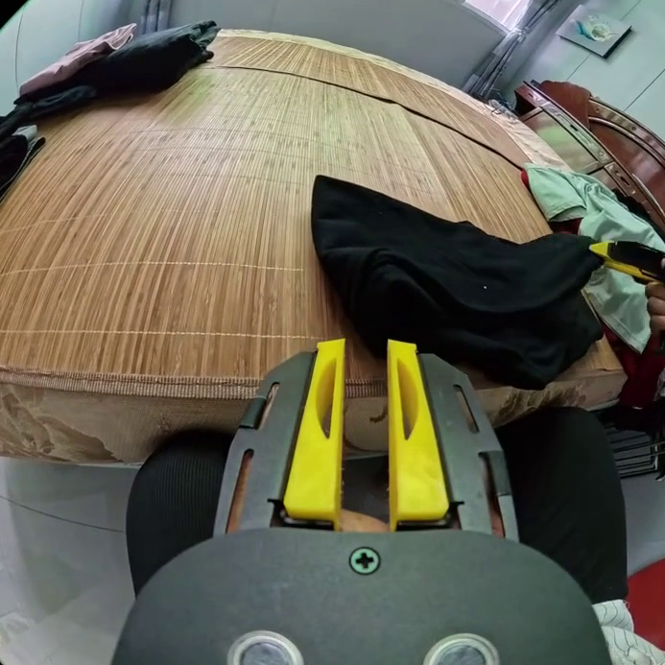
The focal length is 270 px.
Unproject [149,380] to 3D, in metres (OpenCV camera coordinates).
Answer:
(-0.146, 0.035, 0.187)

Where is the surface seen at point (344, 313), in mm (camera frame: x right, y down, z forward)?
(12, -19, 260)

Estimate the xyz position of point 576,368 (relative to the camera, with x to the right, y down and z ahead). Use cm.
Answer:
(41.3, 5.6, 34.0)

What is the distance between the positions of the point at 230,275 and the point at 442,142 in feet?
2.23

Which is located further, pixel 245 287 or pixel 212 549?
pixel 245 287

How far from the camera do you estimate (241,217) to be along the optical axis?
28.2cm

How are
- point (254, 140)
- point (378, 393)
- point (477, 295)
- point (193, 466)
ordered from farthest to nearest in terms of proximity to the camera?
1. point (254, 140)
2. point (477, 295)
3. point (378, 393)
4. point (193, 466)

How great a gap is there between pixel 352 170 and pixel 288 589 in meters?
0.46

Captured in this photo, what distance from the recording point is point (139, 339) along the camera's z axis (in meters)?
0.20

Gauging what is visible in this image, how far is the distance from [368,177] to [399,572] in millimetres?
458

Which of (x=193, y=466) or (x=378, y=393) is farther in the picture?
(x=378, y=393)

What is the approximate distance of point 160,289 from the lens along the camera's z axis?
0.729 ft

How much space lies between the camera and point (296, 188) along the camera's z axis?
0.33m

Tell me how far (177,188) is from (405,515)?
0.38 m

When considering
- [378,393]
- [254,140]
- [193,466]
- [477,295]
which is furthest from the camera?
[254,140]

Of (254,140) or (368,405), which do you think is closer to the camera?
(368,405)

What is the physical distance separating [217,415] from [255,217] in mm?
211

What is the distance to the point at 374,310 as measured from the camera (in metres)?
0.24

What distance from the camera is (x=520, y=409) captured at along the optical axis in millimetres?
338

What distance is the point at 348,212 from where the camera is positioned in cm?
30.8

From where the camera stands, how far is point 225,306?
231mm

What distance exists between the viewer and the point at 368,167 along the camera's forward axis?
40.4 cm

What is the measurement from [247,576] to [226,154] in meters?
0.44
